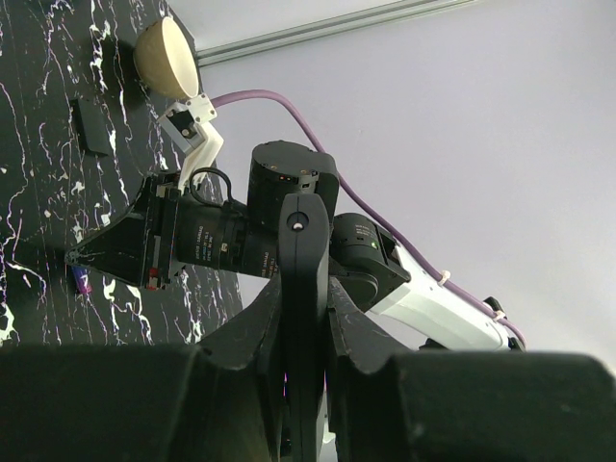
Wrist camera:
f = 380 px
The estimated depth of the spot at [439, 328] from the camera is 15.2 in.
The spot at [467, 133] lies at a distance from the spot at [480, 415] of about 36.1 in.
Comparing the spot at [480, 415] and the spot at [239, 357], the smaller distance from the camera belongs to the spot at [480, 415].
The distance from the camera to the spot at [467, 133] is 33.2 in.
The spot at [290, 54] sits 35.2 in from the camera.
The distance from the camera to the spot at [269, 32] comes out to 34.6 in.
The scene depth at the spot at [561, 325] is 32.2 in.
